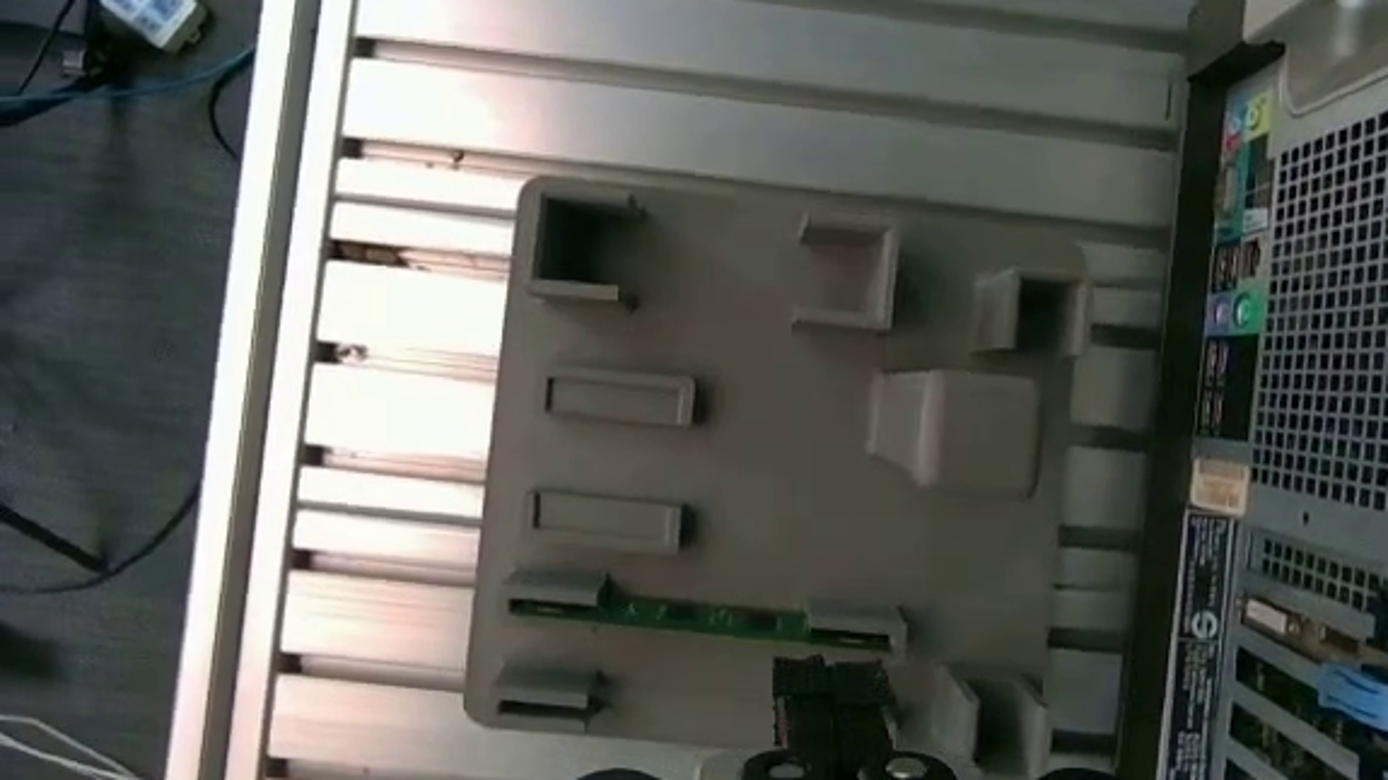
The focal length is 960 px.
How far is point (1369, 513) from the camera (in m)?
0.254
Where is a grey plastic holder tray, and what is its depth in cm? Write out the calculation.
Location: (780, 414)
Edge pixels: (493, 443), (1057, 503)
Apparent size = sqrt((1057 - 493)^2 + (503 - 443)^2) = 567 px
Real size: about 21.5 cm
Depth = focal length * real size / apparent size = 960 * 21.5 / 567 = 36.4 cm
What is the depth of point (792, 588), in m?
0.361
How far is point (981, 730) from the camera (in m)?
0.356
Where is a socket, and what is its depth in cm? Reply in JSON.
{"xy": [162, 15], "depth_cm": 119.1}
